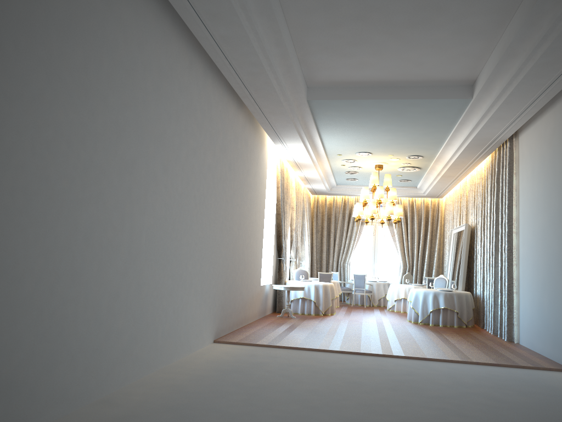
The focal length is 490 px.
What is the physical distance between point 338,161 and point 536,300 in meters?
6.87

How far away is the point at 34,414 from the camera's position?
364cm

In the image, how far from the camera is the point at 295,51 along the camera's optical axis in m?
7.48

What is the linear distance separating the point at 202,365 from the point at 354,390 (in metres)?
2.02

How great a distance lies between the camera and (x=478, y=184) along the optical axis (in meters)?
12.9

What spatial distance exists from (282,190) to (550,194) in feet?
22.2

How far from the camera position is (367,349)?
7.88m

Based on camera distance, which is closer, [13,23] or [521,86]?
[13,23]

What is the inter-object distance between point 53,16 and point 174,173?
2638 mm

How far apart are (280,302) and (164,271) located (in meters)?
7.32

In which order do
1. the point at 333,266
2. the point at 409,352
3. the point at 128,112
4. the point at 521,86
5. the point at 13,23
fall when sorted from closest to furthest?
the point at 13,23, the point at 128,112, the point at 521,86, the point at 409,352, the point at 333,266

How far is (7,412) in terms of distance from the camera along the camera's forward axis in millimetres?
3371

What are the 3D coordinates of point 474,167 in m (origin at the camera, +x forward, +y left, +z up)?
(12.78, -5.08, 1.13)

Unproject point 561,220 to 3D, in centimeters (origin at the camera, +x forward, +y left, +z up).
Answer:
(756, -436, -15)

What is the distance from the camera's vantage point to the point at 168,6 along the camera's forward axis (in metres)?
5.77

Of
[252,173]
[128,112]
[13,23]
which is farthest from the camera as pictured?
[252,173]

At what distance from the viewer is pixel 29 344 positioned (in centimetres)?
357

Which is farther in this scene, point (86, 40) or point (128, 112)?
point (128, 112)

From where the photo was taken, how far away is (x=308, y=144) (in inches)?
452

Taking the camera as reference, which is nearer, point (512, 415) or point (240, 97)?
point (512, 415)

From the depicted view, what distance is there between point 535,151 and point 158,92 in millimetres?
6873

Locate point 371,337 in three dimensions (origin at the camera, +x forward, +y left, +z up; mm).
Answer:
(9289, -1733, -2404)

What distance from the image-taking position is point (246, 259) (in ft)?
32.7
